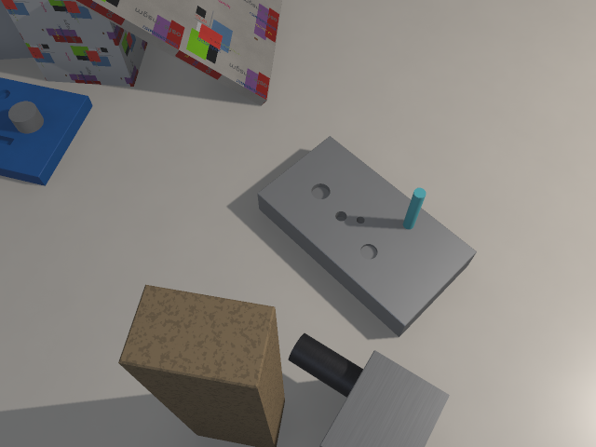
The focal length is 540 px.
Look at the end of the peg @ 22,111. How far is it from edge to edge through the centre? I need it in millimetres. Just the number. 25
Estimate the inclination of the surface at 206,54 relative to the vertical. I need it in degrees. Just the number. 53
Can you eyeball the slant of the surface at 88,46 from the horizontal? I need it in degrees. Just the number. 90
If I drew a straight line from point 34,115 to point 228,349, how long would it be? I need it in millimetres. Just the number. 374
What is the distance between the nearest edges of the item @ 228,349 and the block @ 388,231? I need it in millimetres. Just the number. 96
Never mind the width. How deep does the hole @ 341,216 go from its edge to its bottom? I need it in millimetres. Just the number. 9
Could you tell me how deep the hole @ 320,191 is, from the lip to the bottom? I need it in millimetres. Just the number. 6
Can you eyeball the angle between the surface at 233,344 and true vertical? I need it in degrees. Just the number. 90
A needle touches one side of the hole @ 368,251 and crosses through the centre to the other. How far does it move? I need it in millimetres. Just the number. 14
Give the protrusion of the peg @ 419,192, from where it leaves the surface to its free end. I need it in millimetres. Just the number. 47
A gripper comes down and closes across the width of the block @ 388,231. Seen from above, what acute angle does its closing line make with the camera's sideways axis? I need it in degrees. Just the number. 44
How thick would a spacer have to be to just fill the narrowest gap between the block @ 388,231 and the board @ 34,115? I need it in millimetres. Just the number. 193
